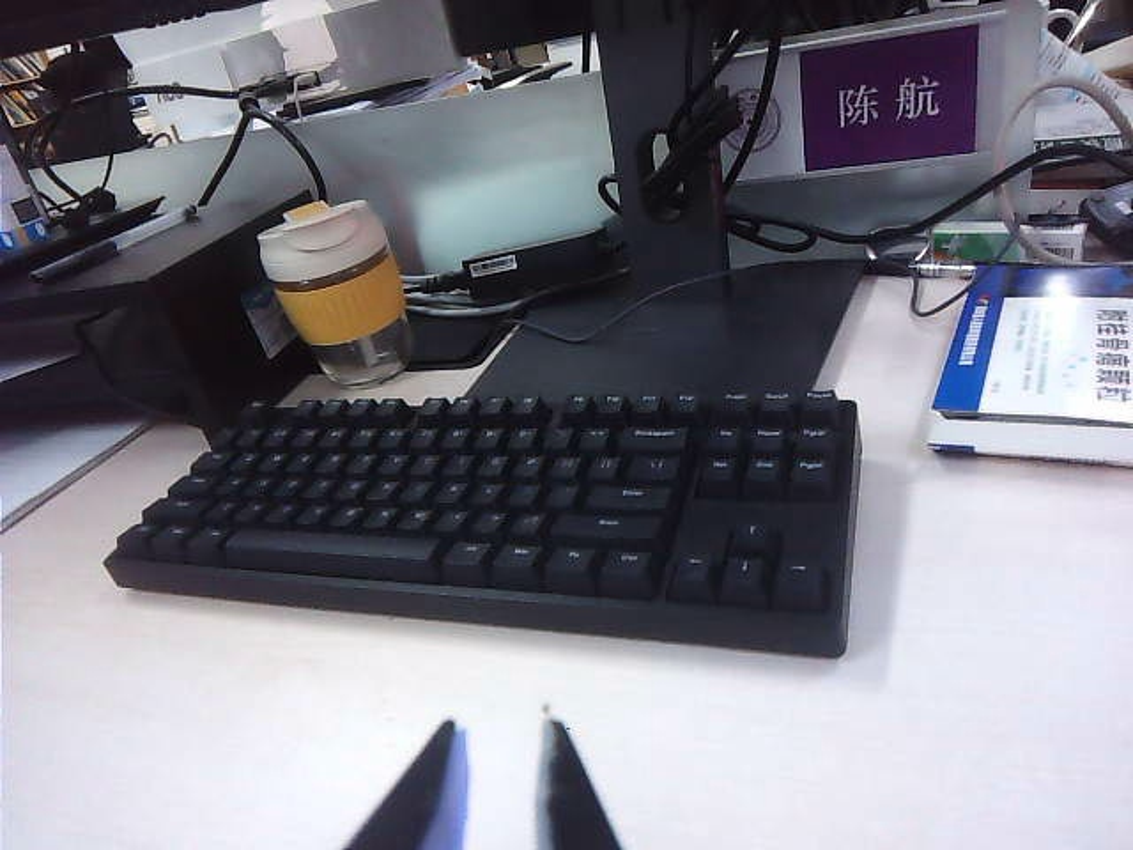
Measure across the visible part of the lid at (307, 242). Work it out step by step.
Physical size ≈ 8.2 cm
Endpoints: (260, 258), (378, 219)
Apparent size = √((378 − 260)² + (258 − 219)²) = 124 px
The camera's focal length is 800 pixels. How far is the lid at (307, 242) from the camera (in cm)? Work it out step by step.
Distance = focal length × physical size ÷ apparent size = 800 × 8.2 ÷ 124 = 52.9 cm
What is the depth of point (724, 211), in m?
0.552
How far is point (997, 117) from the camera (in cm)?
52.6
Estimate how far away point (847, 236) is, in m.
0.582
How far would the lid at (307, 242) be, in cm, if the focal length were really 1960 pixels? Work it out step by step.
Distance = focal length × physical size ÷ apparent size = 1960 × 8.2 ÷ 124 = 129.6 cm
